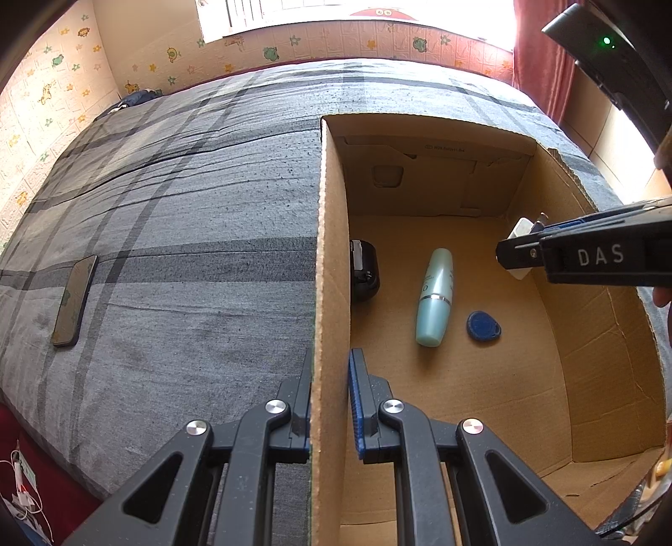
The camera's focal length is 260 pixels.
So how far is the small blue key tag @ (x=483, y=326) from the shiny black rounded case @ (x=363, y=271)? around 11.2 centimetres
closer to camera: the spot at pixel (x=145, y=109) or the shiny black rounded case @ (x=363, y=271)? the shiny black rounded case @ (x=363, y=271)
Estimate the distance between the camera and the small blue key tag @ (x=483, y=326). around 18.8 centimetres
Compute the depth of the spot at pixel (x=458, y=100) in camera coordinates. around 45.3 centimetres
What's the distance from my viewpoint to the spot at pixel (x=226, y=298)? around 22.4 centimetres
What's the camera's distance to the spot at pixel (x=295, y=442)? around 6.7 centimetres
